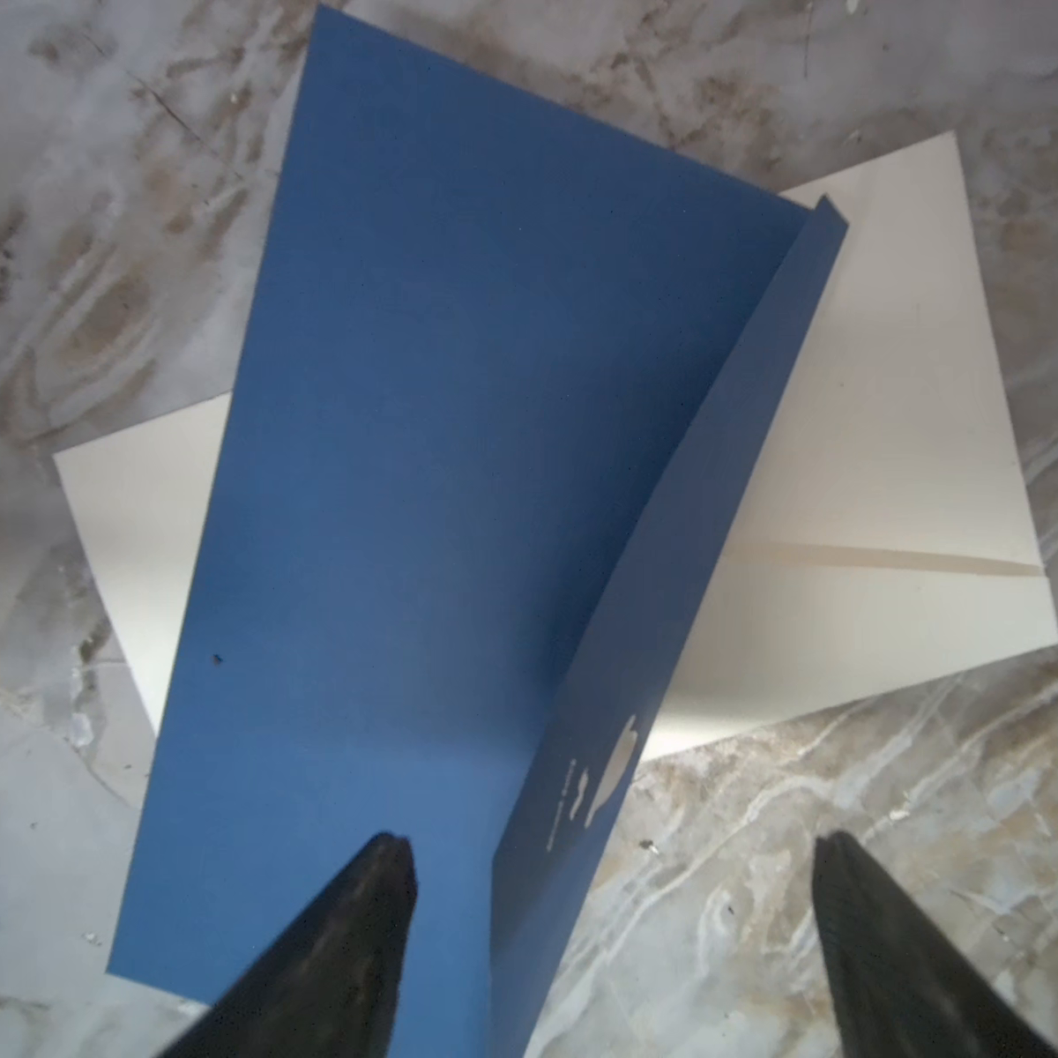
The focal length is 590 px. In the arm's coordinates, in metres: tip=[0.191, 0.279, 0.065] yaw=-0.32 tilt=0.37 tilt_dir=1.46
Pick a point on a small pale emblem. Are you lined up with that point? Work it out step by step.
Small pale emblem: at (612, 768)
Going straight down, the gripper lands at: (631, 765)
Error right in the image: about -0.003 m
Error up in the image: about 0.001 m
Image right, in the arm's axes = (cos(yaw), sin(yaw)) = (cos(-0.32), sin(-0.32)) = (0.949, -0.315)
Image up, in the arm's axes = (-sin(yaw), cos(yaw)) = (0.315, 0.949)
Move = error right * image right + error up * image up = -0.003 * (0.949, -0.315) + 0.001 * (0.315, 0.949) = (-0.003, 0.002) m
New position = tip + move = (0.191, 0.279) + (-0.003, 0.002) = (0.188, 0.281) m
Distance to move = sqrt((-0.003)^2 + 0.002^2) = 0.004 m
Lined up (within 0.02 m)? 0.004 < 0.02, so yes
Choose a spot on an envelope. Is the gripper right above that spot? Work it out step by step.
Envelope: at (441, 458)
Going straight down, the gripper lands at: (631, 765)
Error right in the image: about -0.043 m
Error up in the image: about 0.060 m
Image right, in the arm's axes = (cos(yaw), sin(yaw)) = (cos(-0.32), sin(-0.32)) = (0.949, -0.315)
Image up, in the arm's axes = (-sin(yaw), cos(yaw)) = (0.315, 0.949)
Move = error right * image right + error up * image up = -0.043 * (0.949, -0.315) + 0.060 * (0.315, 0.949) = (-0.022, 0.070) m
New position = tip + move = (0.191, 0.279) + (-0.022, 0.070) = (0.169, 0.349) m
Distance to move = sqrt((-0.022)^2 + 0.070^2) = 0.073 m
Lined up (within 0.02 m)? 0.073 >= 0.02, so no
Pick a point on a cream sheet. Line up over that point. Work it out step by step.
Cream sheet: at (880, 458)
Going straight down, the gripper lands at: (631, 765)
Error right in the image: about 0.055 m
Error up in the image: about 0.062 m
Image right, in the arm's axes = (cos(yaw), sin(yaw)) = (cos(-0.32), sin(-0.32)) = (0.949, -0.315)
Image up, in the arm's axes = (-sin(yaw), cos(yaw)) = (0.315, 0.949)
Move = error right * image right + error up * image up = 0.055 * (0.949, -0.315) + 0.062 * (0.315, 0.949) = (0.072, 0.042) m
New position = tip + move = (0.191, 0.279) + (0.072, 0.042) = (0.263, 0.321) m
Distance to move = sqrt(0.072^2 + 0.042^2) = 0.083 m
Lined up to begin with (within 0.02 m)? 0.083 >= 0.02, so no
